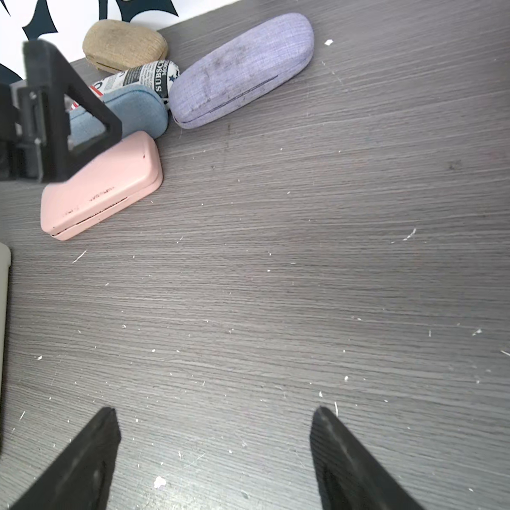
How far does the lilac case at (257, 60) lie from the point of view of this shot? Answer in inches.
That's 11.0 in.
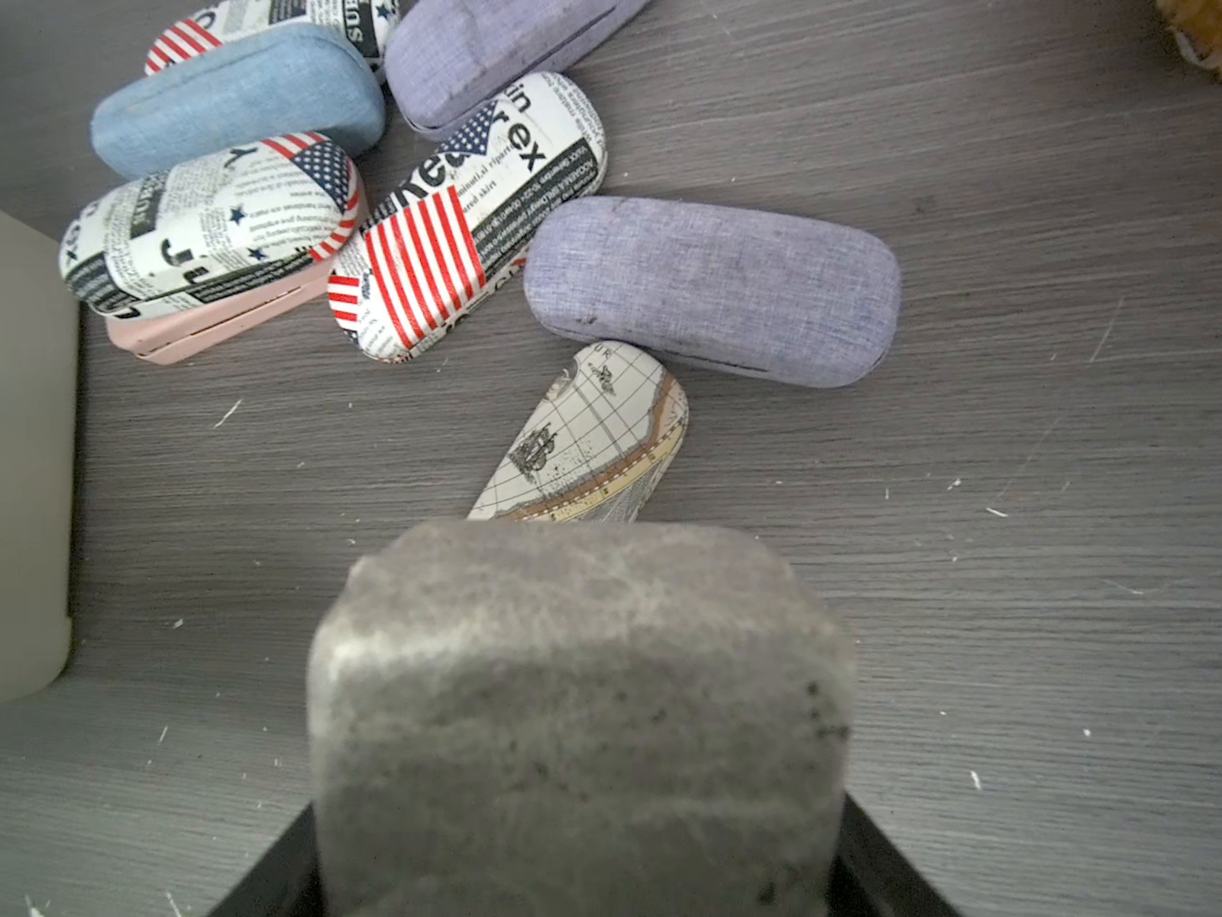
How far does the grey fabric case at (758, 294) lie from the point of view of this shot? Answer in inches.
That's 8.0 in.
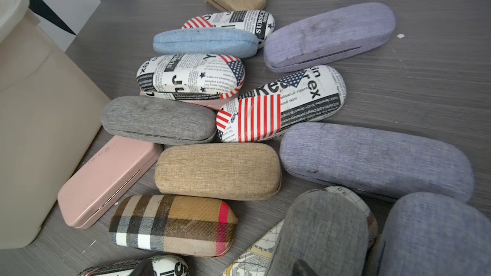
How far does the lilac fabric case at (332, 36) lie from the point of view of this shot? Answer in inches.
That's 9.8 in.
